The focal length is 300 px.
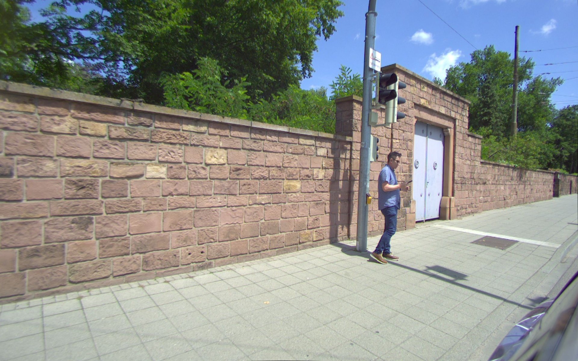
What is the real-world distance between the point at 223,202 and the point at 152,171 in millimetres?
1099

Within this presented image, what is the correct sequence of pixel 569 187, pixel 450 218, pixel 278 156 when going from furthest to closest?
pixel 569 187 > pixel 450 218 > pixel 278 156

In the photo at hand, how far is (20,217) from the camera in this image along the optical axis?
2925 millimetres

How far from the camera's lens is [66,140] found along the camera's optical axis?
3156 millimetres

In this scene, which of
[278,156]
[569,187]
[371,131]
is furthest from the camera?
[569,187]

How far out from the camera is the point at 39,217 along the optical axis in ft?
9.96

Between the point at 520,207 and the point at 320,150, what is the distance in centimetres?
1297

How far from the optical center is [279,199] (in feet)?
16.5

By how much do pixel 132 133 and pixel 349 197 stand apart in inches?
168

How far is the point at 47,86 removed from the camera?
3.01 m

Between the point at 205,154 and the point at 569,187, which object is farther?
the point at 569,187

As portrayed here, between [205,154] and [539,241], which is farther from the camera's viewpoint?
[539,241]

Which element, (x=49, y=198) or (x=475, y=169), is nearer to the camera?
(x=49, y=198)

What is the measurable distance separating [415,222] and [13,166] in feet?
26.2

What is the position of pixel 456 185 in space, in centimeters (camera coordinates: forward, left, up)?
(970, -557, -28)

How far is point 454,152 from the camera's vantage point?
9.68 meters

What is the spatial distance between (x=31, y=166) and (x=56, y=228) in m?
0.64

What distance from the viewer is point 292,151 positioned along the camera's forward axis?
5.21m

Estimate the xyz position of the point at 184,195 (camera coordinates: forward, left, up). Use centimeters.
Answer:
(401, 136, -24)

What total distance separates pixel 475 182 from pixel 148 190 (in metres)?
11.2

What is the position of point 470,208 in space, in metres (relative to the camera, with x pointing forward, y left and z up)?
(10.52, -6.51, -1.06)

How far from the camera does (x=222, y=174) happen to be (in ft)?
14.3

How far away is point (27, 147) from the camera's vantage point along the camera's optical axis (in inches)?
116
